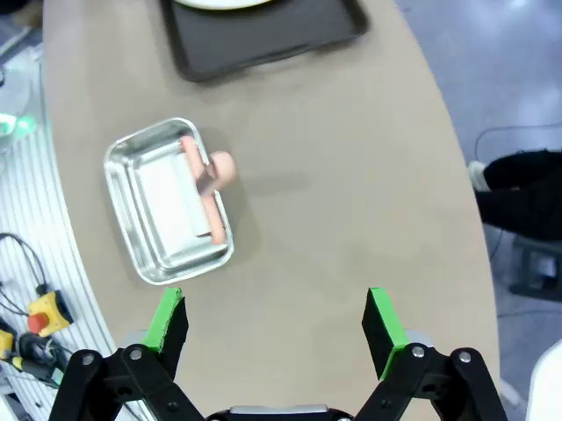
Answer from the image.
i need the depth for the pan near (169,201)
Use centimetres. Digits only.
41.3
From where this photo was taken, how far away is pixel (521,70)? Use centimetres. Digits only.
129.1
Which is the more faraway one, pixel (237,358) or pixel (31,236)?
pixel (31,236)
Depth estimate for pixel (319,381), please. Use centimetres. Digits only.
42.5
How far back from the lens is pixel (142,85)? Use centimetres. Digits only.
40.9
